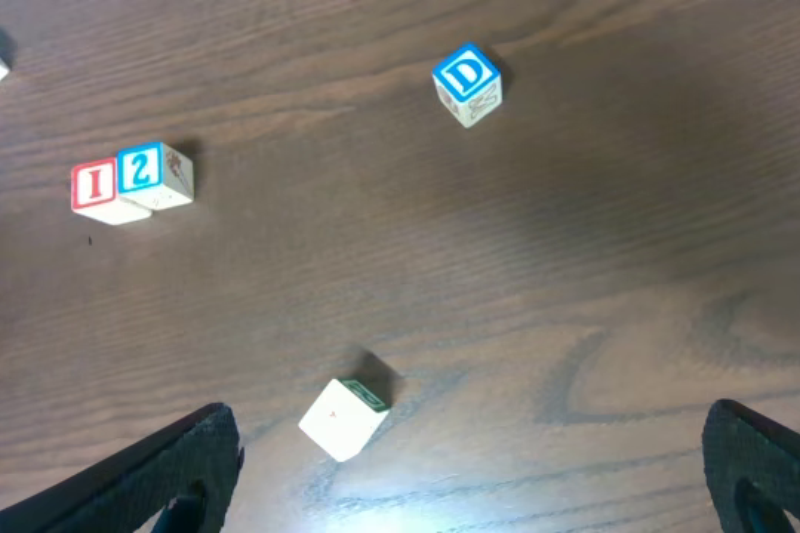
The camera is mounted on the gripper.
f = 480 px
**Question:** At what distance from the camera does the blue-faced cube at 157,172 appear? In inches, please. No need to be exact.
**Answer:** 11 in

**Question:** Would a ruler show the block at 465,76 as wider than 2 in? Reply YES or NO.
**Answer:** NO

